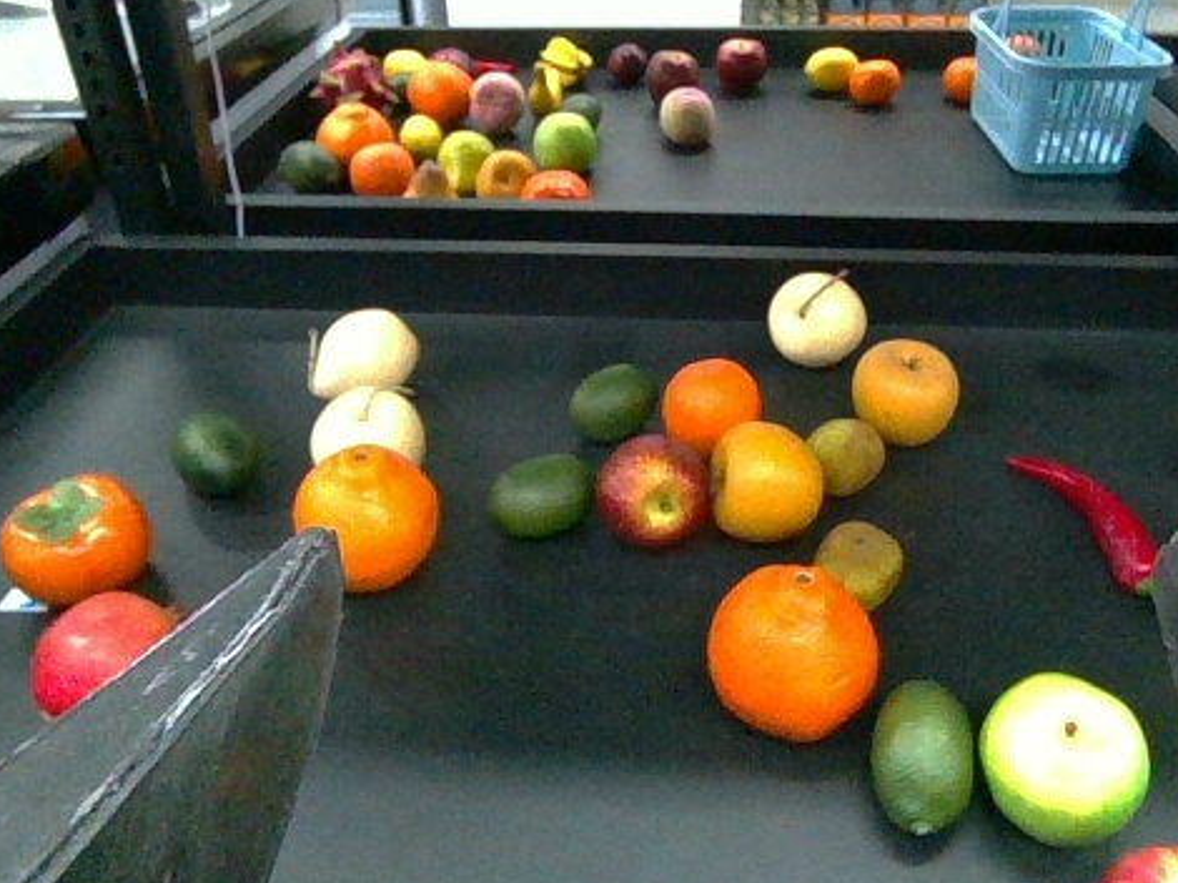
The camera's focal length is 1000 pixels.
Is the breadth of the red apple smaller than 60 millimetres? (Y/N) N
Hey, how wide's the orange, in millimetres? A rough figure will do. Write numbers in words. ninety-eight millimetres
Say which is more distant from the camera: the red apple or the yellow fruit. the yellow fruit
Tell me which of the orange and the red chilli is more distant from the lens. the red chilli
